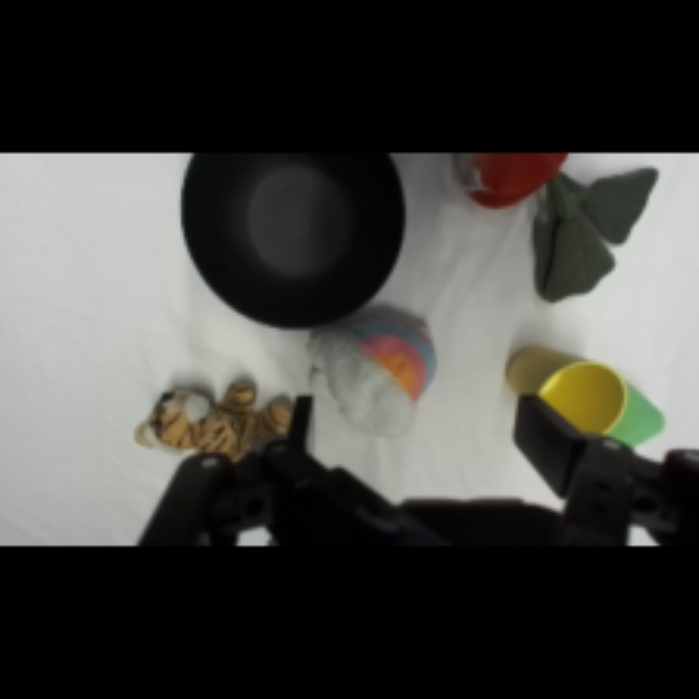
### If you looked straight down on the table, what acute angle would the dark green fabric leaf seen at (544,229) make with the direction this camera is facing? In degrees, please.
9

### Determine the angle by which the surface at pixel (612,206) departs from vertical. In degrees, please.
65

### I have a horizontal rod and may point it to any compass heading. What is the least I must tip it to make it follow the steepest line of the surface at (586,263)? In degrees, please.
16

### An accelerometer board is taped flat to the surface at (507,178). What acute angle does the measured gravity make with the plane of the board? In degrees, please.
74

